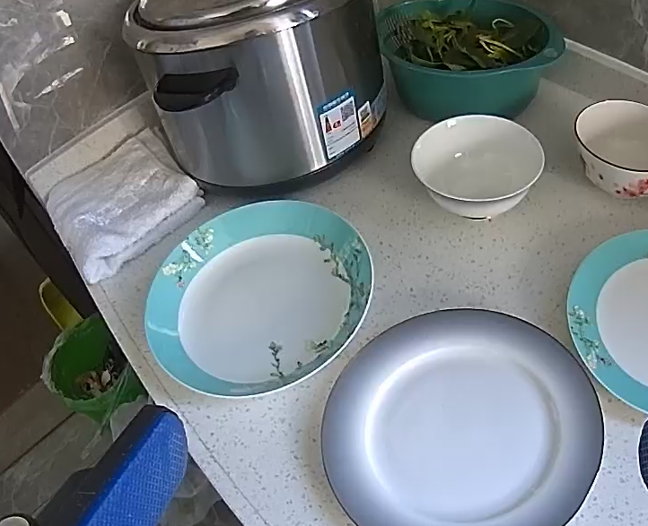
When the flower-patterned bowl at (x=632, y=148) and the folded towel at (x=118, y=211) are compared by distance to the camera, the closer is the flower-patterned bowl.
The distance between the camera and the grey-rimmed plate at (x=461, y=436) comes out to 37.1 centimetres.
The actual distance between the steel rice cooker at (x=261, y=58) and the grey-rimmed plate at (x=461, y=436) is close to 33.2 centimetres.
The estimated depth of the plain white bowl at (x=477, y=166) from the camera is 50.9 centimetres.
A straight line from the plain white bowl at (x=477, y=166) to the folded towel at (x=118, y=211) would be 37.7 centimetres long.
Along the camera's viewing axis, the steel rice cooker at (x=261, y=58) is 43.3 centimetres out.
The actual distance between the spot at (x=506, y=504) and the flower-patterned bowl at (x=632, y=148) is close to 37.4 centimetres.
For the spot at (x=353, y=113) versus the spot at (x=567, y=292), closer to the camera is the spot at (x=567, y=292).
